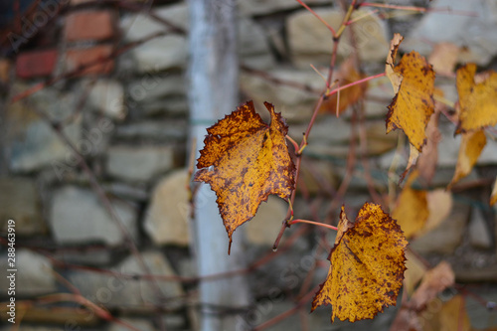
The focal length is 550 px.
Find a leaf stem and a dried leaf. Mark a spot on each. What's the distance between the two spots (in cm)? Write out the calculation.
Leaf stem: pixel (355, 83), depth: about 37.3 cm
Dried leaf: pixel (246, 163), depth: about 34.3 cm
Offset across the image: about 9.2 cm
Depth offset = 37.3 - 34.3 = 3.0 cm
Distance = sqrt(offset across the image^2 + depth offset^2) = sqrt(9.2^2 + 3.0^2) = 9.7 cm
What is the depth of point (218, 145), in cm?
34.3
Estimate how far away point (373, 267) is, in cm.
33.8
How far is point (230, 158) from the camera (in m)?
0.344
